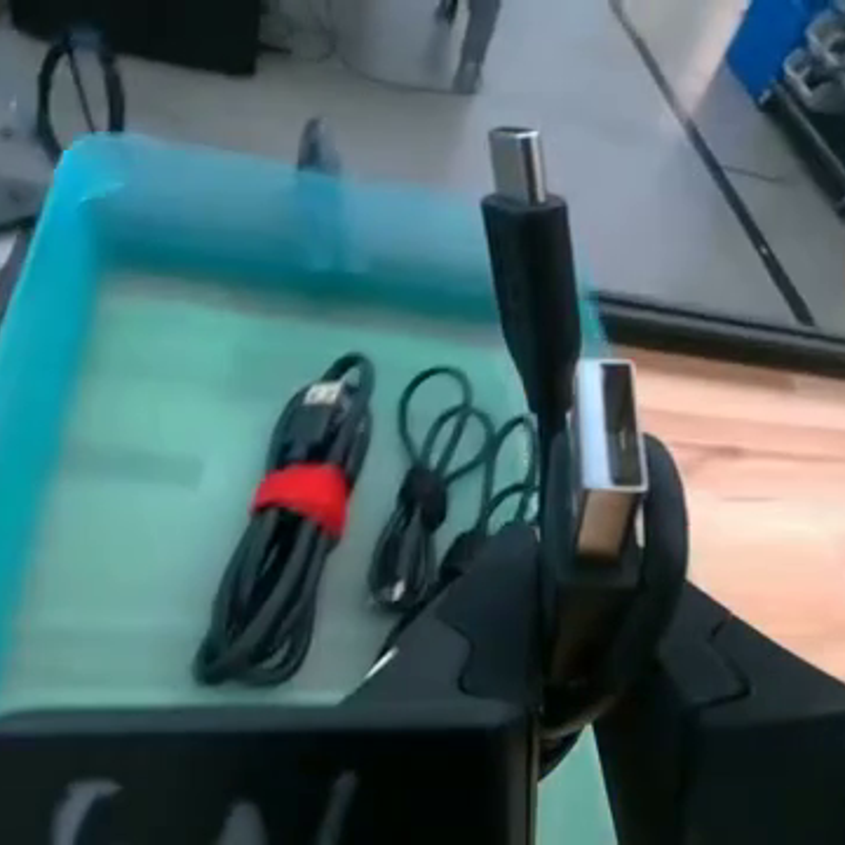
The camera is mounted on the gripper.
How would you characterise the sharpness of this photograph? Somewhat blurry, particularly the background
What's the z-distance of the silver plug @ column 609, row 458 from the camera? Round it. 0.07 metres
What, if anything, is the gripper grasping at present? A black USB cable
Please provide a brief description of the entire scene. A black gripper holds a bundled black cable with its two metal connectors pointing upward. Behind it, a translucent teal bin contains further coiled black cables, one of which is secured with a red strap. The bin rests on a light wooden surface, with a grey floor and assorted equipment visible in the background.
